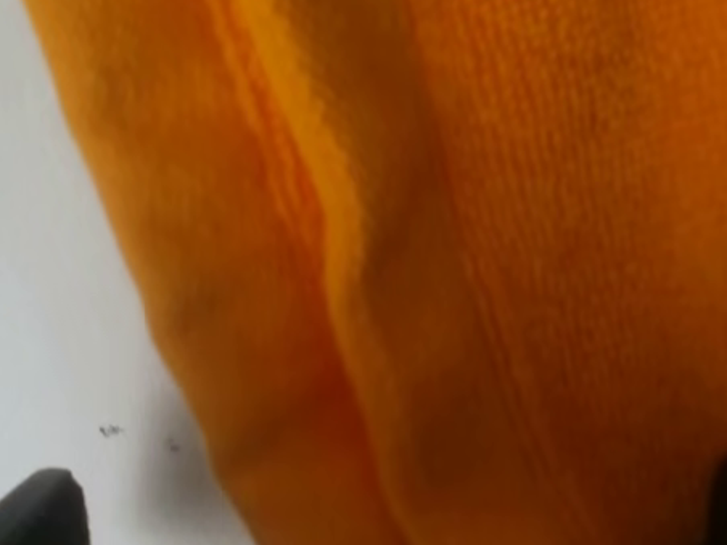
Locate the cloth with one point. column 512, row 195
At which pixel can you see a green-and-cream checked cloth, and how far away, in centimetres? I can't see the green-and-cream checked cloth here.
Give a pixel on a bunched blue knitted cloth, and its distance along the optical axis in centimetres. The camera can't see the bunched blue knitted cloth from here.
